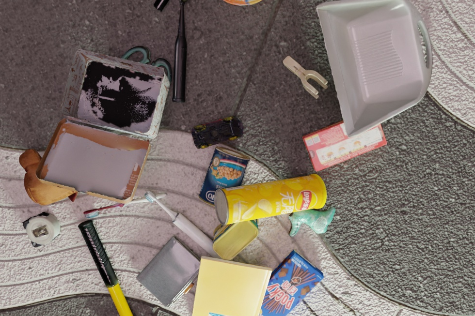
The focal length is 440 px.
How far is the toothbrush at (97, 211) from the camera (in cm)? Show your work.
Edge pixels: (84, 215), (165, 196)
Physical span across the view ≈ 17.8 cm
Span in pixels = √((165 − 84)² + (215 − 196)²) = 83 px
Depth = focal length × physical span / span in pixels = 440 × 17.8 / 83 = 94.4 cm
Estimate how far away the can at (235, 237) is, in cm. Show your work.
Edge pixels: (213, 233), (258, 233)
Physical span across the view ≈ 9.3 cm
Span in pixels = 258 − 213 = 45 px
Depth = focal length × physical span / span in pixels = 440 × 9.3 / 45 = 90.9 cm
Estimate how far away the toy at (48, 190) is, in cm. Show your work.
Edge pixels: (22, 153), (73, 201)
Physical span across the view ≈ 14.2 cm
Span in pixels = √((73 − 22)² + (201 − 153)²) = 70 px
Depth = focal length × physical span / span in pixels = 440 × 14.2 / 70 = 89.3 cm
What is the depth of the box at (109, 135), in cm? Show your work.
Edge pixels: (100, 54), (50, 201)
Physical span across the view ≈ 28.9 cm
Span in pixels = √((100 − 50)² + (201 − 54)²) = 155 px
Depth = focal length × physical span / span in pixels = 440 × 28.9 / 155 = 82.0 cm
